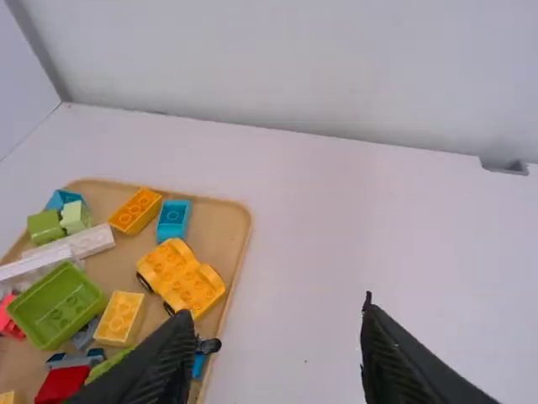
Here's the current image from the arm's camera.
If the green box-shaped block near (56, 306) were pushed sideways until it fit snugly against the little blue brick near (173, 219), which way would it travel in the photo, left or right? right
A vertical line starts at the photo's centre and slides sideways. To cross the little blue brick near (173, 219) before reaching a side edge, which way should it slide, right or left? left
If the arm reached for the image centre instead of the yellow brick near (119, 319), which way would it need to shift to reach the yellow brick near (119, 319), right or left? left
